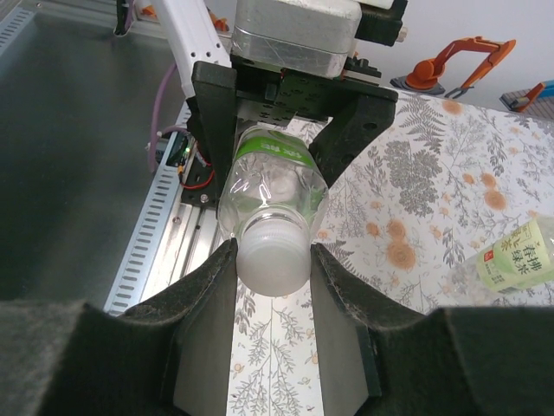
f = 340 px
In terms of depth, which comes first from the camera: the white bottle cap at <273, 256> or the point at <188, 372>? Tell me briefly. It looks like the point at <188, 372> is nearer.
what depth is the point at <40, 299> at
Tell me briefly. It's roughly 41.9 centimeters from the lens.
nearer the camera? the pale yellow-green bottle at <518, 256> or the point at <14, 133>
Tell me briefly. Closer: the pale yellow-green bottle at <518, 256>
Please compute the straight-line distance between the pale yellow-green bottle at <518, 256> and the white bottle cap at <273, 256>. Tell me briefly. The distance is about 35.9 centimeters.
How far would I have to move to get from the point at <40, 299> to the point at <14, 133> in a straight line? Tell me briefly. About 28.2 centimeters apart.
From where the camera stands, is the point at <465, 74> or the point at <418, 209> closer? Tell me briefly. Pretty sure it's the point at <418, 209>.
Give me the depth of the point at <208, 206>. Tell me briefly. It's 50.5 centimeters away.
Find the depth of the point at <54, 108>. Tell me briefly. Around 56.4 centimeters.
